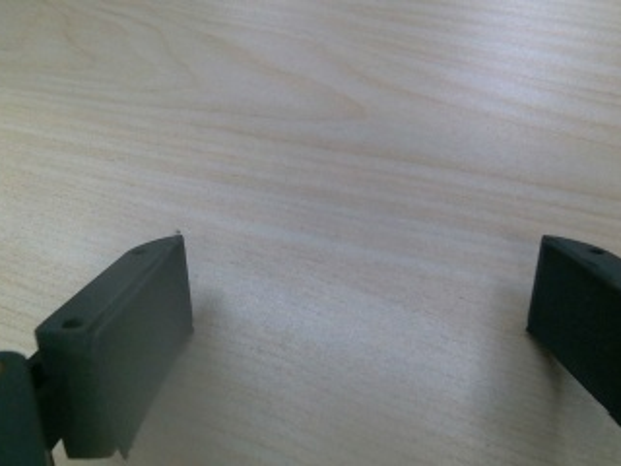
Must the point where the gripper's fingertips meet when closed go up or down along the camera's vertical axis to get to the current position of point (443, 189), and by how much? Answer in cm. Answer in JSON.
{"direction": "up", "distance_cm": 1.9}

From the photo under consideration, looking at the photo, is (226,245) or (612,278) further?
(226,245)

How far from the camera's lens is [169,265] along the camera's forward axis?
3.01 inches

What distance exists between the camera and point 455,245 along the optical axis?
0.111 meters

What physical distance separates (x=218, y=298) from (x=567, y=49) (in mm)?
147

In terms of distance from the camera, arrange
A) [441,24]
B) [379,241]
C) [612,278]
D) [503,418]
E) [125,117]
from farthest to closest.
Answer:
1. [441,24]
2. [125,117]
3. [379,241]
4. [503,418]
5. [612,278]

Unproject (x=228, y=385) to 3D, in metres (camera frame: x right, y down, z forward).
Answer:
(-0.018, 0.034, 0.095)

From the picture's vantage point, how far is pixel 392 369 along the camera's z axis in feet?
0.316

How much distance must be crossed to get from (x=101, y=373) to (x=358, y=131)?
98 millimetres

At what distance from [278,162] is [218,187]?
1.9 centimetres

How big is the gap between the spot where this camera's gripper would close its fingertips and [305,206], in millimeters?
20

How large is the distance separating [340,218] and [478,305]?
0.137 ft

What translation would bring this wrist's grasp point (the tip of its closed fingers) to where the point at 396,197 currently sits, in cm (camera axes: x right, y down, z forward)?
(1.2, -1.7, 0.6)

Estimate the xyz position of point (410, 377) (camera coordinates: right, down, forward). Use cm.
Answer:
(2.3, 3.3, 9.5)

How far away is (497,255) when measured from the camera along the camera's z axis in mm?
109

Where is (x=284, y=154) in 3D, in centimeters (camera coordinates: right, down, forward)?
(-0.8, -2.3, 12.6)

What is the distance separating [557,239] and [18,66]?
17.1 cm

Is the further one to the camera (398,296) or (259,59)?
(259,59)

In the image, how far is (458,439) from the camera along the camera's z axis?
89mm

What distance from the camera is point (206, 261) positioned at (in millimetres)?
110

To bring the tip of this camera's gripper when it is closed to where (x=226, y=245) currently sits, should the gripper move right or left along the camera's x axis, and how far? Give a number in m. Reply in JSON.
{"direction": "left", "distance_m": 0.034}

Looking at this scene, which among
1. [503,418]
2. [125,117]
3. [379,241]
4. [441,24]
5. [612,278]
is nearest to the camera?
[612,278]

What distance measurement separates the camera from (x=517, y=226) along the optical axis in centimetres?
11.3

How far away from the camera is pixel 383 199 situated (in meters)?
0.118

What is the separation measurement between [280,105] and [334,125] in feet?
0.062

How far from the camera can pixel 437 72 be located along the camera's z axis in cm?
14.2
